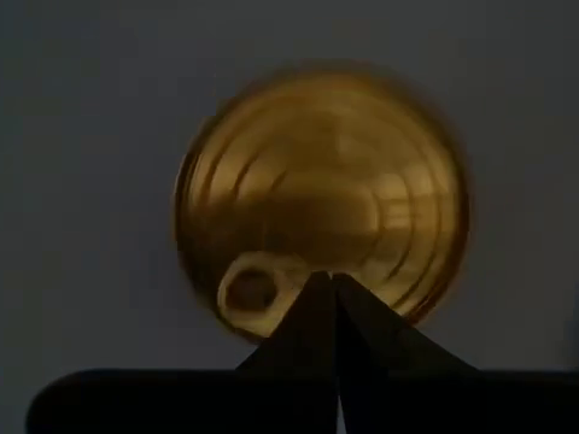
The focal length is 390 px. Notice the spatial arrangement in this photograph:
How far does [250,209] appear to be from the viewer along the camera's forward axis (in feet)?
0.441

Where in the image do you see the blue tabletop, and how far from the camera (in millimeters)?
(41, 145), 131 millimeters

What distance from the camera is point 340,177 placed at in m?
0.132

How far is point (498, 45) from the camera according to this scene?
12.8 cm

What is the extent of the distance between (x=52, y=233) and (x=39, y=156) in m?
0.027

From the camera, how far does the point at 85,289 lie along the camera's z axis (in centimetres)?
14.1

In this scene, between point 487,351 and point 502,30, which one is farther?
point 487,351

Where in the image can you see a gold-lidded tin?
(320, 205)

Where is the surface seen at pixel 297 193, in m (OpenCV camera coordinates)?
(0.003, -0.008, 0.132)

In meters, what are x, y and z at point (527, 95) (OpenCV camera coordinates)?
(0.081, -0.041, 0.131)

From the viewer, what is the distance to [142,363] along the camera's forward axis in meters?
0.147

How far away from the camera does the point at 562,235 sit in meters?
0.141

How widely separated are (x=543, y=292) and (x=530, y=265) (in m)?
0.012

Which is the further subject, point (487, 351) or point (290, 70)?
point (487, 351)

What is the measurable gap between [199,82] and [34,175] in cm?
6.4

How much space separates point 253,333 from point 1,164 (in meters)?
0.103

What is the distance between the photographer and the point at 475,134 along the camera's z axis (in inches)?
5.26

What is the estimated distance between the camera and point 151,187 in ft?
0.442
